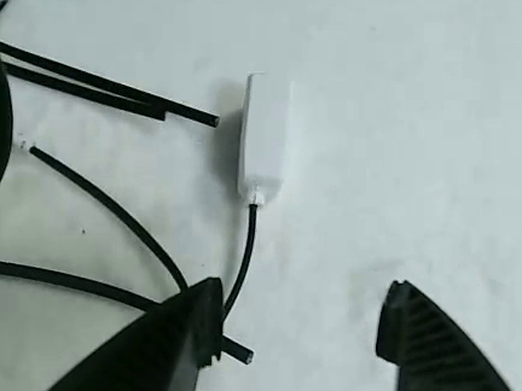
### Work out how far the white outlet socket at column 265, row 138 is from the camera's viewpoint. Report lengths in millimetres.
Roughly 224 millimetres from the viewpoint.

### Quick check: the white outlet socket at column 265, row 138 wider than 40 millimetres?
No

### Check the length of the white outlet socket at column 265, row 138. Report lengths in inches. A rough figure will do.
My estimate is 2 inches.

